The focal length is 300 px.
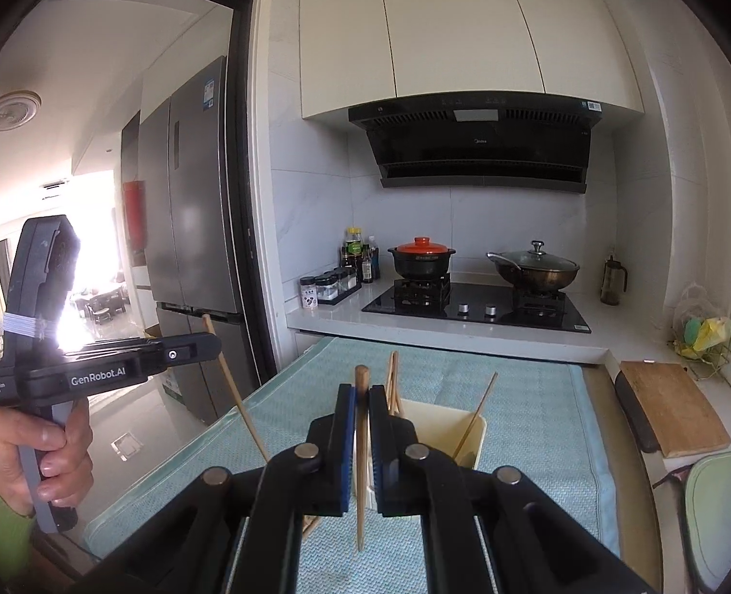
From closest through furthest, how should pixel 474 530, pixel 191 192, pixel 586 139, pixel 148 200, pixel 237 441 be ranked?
1. pixel 474 530
2. pixel 237 441
3. pixel 586 139
4. pixel 191 192
5. pixel 148 200

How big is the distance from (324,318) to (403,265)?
342mm

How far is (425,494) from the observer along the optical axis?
6.4cm

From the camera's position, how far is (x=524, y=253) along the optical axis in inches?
35.90

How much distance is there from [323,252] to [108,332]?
452.5cm

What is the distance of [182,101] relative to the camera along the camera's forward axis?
91.2 cm

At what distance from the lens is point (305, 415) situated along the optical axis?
1.902ft

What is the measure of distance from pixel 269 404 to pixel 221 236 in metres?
0.669

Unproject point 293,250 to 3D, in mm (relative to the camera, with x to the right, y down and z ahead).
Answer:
(-259, -169, 1041)

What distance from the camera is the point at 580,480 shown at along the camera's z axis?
12.63 inches

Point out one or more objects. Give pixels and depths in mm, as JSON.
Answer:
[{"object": "utensil holder", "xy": [437, 425], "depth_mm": 400}, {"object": "stove", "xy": [475, 306], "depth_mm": 955}, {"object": "table", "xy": [534, 414], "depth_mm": 512}]

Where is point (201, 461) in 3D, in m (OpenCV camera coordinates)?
(-0.308, 0.305, 0.432)

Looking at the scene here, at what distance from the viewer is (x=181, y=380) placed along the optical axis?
4.981 ft

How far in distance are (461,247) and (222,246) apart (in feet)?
3.262

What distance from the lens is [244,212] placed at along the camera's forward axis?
88.5 cm

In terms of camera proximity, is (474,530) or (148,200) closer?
(474,530)

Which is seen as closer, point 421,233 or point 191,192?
point 191,192

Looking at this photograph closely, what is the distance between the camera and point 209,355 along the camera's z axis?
18.3cm
